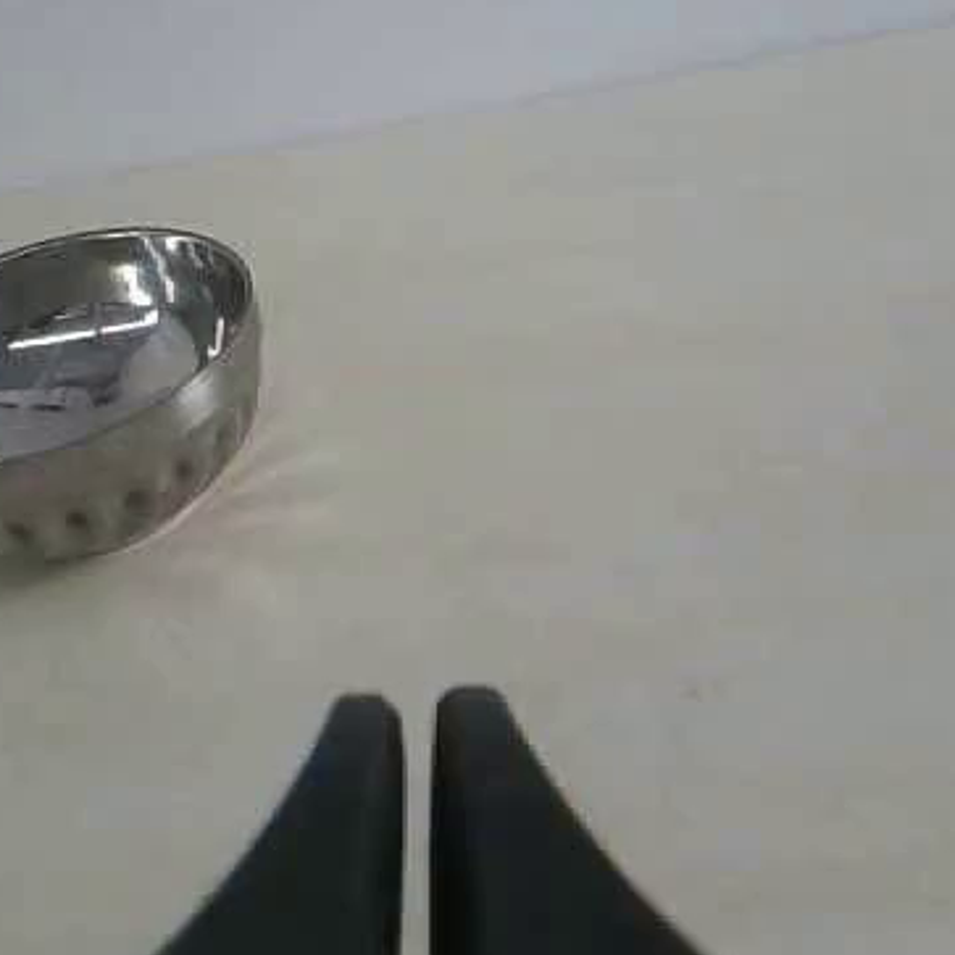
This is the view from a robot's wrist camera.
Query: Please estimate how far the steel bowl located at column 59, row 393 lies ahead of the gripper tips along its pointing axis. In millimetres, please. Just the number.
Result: 340
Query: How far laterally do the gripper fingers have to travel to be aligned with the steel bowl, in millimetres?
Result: left by 124
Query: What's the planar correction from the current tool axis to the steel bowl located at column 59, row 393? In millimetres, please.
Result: left by 124, then down by 75
